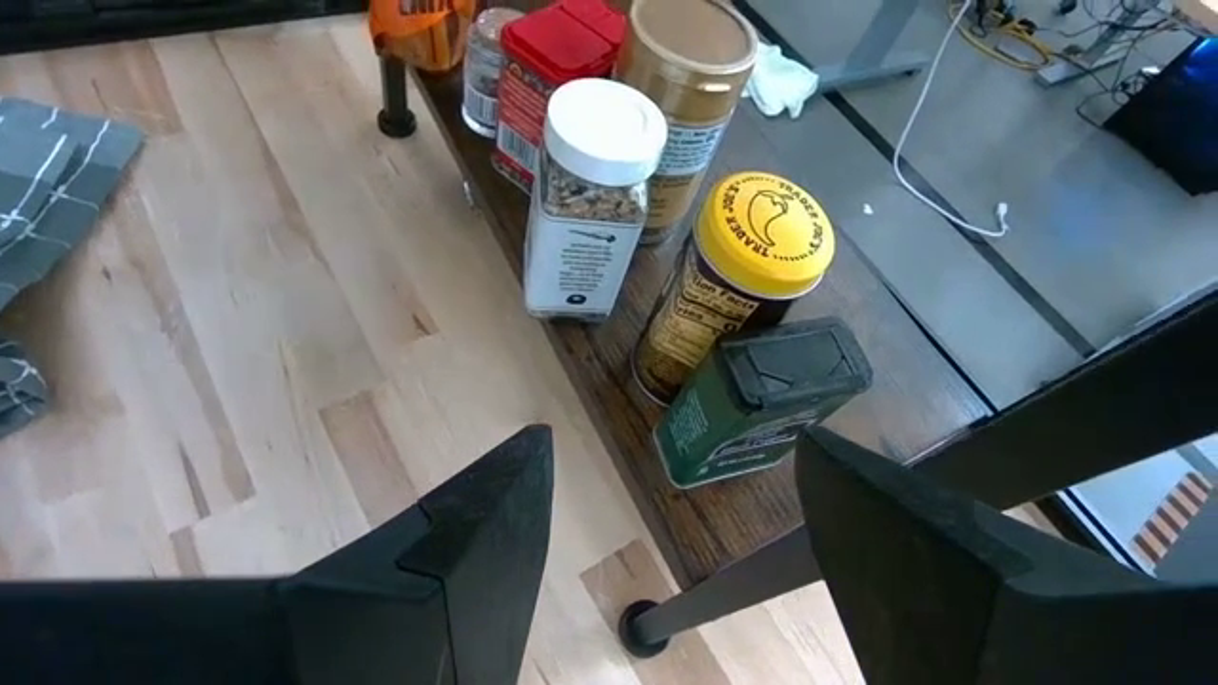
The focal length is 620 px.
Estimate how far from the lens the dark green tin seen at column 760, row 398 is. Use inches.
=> Estimated at 8.1 inches.
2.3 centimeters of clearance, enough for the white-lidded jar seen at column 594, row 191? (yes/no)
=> no
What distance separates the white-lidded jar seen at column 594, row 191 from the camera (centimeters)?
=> It's 22.7 centimeters away.
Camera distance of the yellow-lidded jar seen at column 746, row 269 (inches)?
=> About 8.2 inches from the camera.
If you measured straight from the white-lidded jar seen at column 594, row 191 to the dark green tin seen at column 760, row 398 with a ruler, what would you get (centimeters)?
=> Just about 9.6 centimeters.
